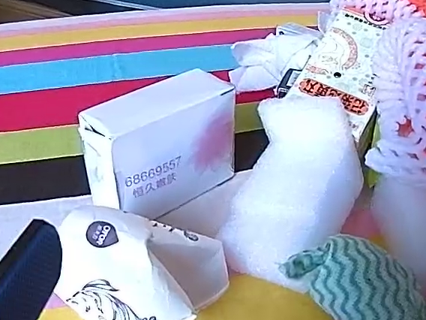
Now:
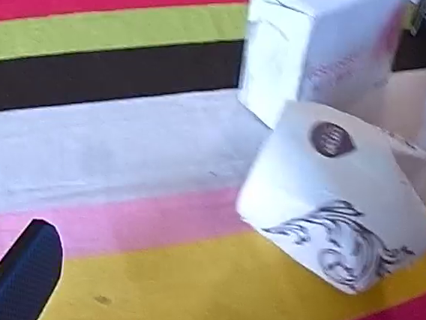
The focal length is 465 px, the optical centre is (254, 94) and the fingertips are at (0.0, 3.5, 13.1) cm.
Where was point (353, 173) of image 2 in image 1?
[114, 259]
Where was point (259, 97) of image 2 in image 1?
[99, 201]
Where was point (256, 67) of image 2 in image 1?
[91, 178]
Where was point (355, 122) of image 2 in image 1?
[131, 219]
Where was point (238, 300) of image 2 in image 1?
out of view
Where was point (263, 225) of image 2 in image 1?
[65, 298]
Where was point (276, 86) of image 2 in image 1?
[105, 192]
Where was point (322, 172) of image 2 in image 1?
[93, 258]
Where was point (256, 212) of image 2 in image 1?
[57, 287]
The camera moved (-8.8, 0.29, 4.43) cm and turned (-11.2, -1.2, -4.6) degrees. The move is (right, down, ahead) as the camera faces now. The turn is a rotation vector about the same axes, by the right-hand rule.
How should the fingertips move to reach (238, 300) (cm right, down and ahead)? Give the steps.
In image 1: out of view, so can't triangulate
Depth ≈ 15.0 cm
Right of the camera ≈ -0.6 cm
Down from the camera ≈ 7.1 cm
Offset = (right, down, depth) − fingertips = (-0.6, 7.1, 15.0) − (0.0, 3.5, 13.1) = (-0.6, 3.6, 1.9) cm
Is that point where the fingertips would close? no
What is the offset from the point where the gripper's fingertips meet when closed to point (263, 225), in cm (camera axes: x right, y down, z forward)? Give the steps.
In image 1: (65, 298)
Lens distortion: too large to triangulate
Depth ≈ 14.6 cm
Right of the camera = (x − centre x) × depth ÷ focal length = (263 − 254) × 14.6 ÷ 465 = 0.3 cm
Down from the camera = (y − centre y) × depth ÷ focal length = (225 − 94) × 14.6 ÷ 465 = 4.1 cm
Offset = (right, down, depth) − fingertips = (0.3, 4.1, 14.6) − (0.0, 3.5, 13.1) = (0.3, 0.6, 1.5) cm
Is that point where the fingertips would close? maybe
